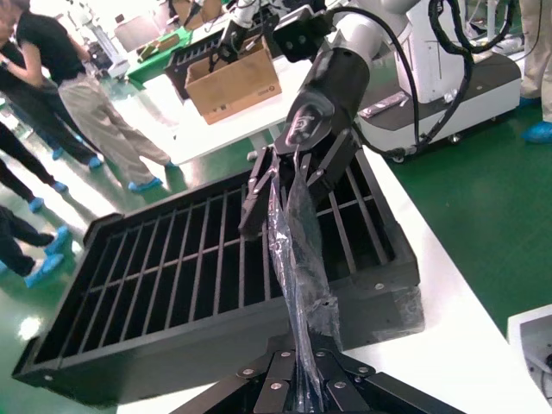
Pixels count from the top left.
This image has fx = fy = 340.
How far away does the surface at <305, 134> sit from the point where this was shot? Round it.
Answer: 33 cm.
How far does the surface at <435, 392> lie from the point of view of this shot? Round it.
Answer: 41 cm.
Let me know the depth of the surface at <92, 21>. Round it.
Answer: 544 cm.
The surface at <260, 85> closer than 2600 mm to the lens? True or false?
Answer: True.
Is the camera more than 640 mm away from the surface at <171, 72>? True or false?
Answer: True.
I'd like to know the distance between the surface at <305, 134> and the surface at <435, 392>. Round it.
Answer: 35 cm.
